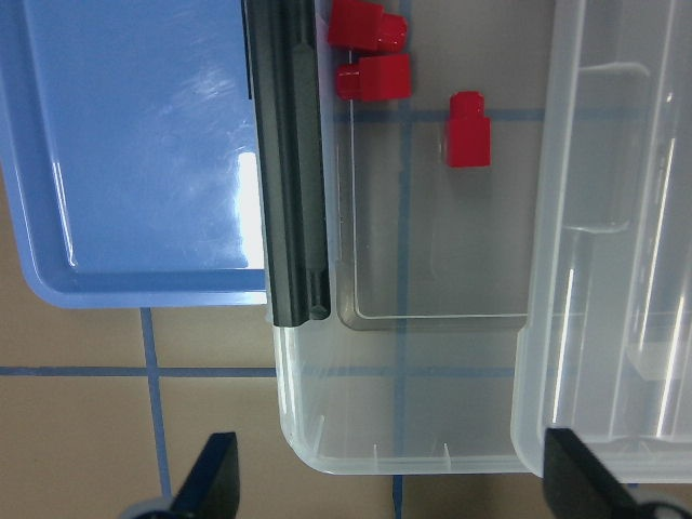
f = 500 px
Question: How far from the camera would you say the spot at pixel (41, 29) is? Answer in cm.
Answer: ~40.4 centimeters

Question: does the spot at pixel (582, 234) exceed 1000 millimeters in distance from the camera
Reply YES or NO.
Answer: NO

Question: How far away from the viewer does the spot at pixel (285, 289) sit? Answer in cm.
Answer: ~27.5 centimeters

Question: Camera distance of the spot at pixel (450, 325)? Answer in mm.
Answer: ~465 millimeters

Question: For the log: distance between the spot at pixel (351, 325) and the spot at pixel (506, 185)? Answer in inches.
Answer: ~7.3 inches

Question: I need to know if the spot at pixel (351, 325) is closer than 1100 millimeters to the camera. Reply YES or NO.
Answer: YES

